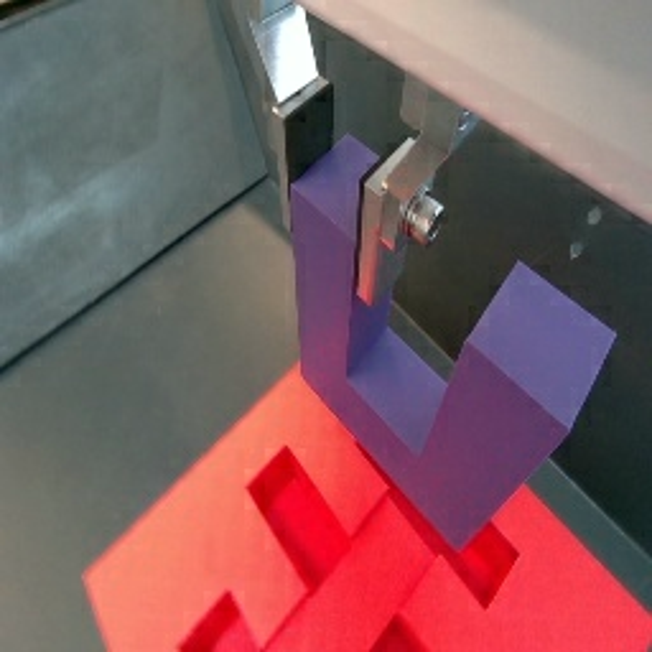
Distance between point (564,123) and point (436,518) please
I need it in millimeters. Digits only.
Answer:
144
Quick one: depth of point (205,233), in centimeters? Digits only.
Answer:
44.8
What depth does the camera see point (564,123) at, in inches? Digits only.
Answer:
2.6
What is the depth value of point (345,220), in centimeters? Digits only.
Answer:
13.0
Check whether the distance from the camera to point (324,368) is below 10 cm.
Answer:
no
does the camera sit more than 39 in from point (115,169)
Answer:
no
